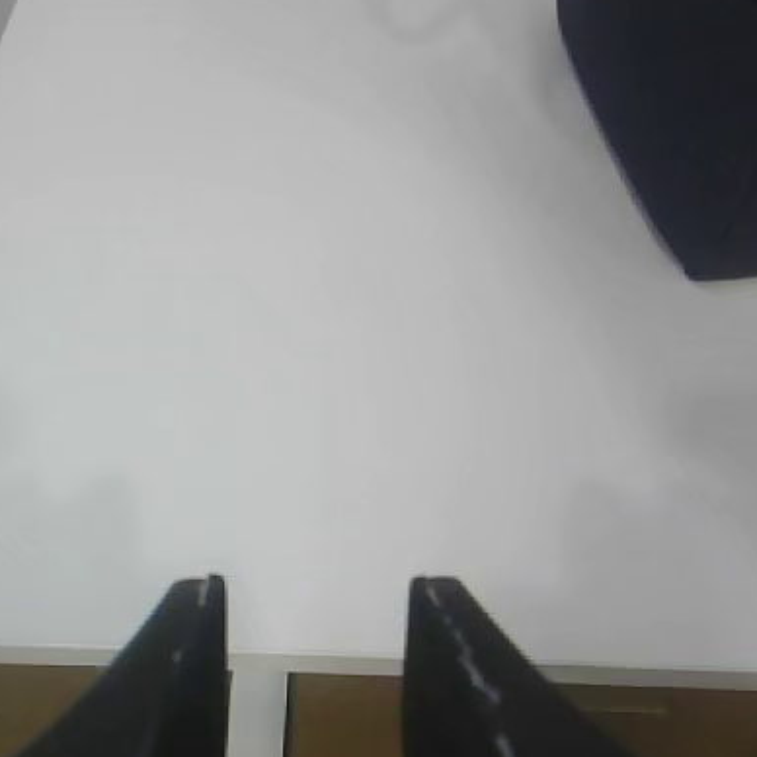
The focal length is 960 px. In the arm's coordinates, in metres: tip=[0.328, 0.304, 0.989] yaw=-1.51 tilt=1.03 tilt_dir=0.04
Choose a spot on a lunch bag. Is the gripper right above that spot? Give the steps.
Lunch bag: at (738, 94)
Where the gripper would land: below the picture
Offset right in the picture ≈ 0.170 m
Offset up in the picture ≈ 0.277 m
Picture right, in the arm's axes = (cos(yaw), sin(yaw)) = (cos(-1.51), sin(-1.51)) = (0.061, -0.998)
Picture up, in the arm's axes = (-sin(yaw), cos(yaw)) = (0.998, 0.061)
Move = offset right × picture right + offset up × picture up = 0.170 × (0.061, -0.998) + 0.277 × (0.998, 0.061) = (0.287, -0.153) m
Goal = tip + move = (0.328, 0.304) + (0.287, -0.153) = (0.615, 0.151) m
Length of the move = √(0.287² + (-0.153)²) = 0.325 m
Lined up (within 0.02 m)? 0.325 ≥ 0.02, so no
